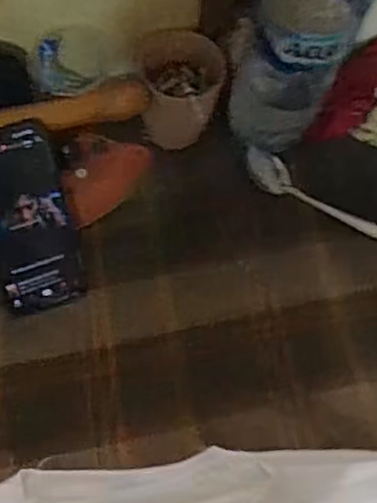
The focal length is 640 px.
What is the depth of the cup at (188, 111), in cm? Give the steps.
Opposite edges: (179, 29), (179, 150)
Physical size: about 11.9 cm
Apparent size = 150 - 29 = 121 px
Depth = focal length * physical size / apparent size = 640 * 11.9 / 121 = 62.9 cm
